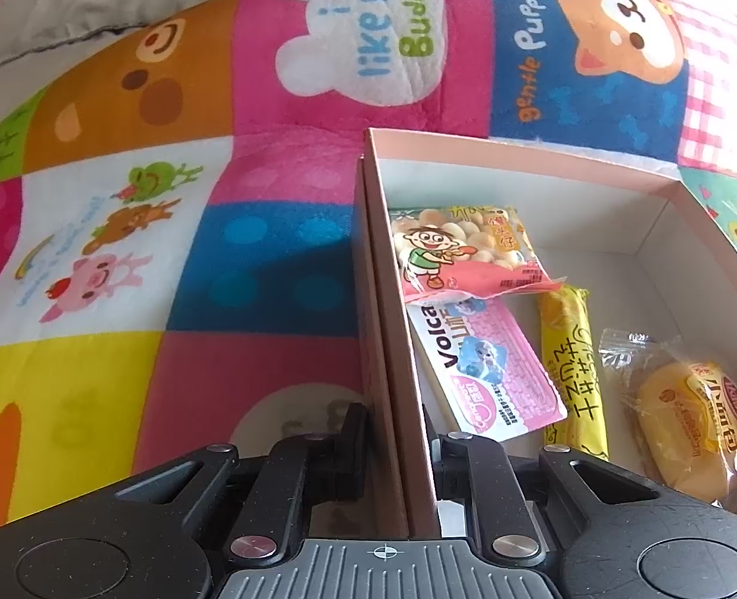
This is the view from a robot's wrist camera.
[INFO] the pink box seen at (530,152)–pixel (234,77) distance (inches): 8.7
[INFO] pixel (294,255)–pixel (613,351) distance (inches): 6.5
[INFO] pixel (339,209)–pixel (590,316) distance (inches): 5.9
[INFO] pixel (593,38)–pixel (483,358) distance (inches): 11.9
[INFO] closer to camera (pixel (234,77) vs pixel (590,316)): pixel (590,316)
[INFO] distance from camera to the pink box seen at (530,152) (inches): 7.9
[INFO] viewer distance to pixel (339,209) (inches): 9.6
